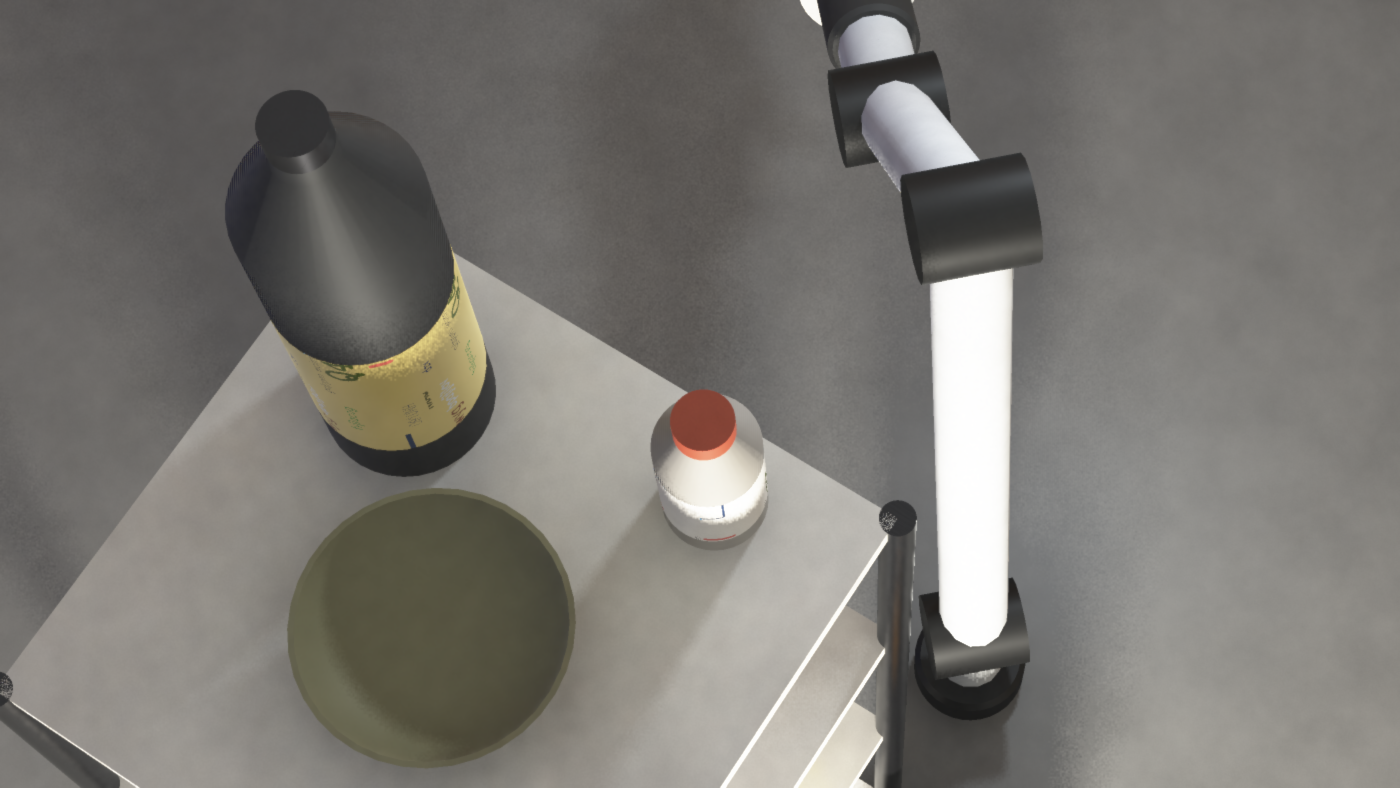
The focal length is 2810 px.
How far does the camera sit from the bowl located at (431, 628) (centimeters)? 137 centimetres.
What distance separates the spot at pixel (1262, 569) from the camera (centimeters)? 203 centimetres.
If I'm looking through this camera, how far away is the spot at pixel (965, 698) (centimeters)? 197 centimetres.
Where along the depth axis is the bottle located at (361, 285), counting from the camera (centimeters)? 118 centimetres.
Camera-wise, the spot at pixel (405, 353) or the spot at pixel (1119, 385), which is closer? The spot at pixel (405, 353).
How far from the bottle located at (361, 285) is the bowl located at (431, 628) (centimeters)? 25 centimetres.
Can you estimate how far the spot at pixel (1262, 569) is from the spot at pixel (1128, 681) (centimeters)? 13 centimetres.
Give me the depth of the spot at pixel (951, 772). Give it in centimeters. 199 centimetres.
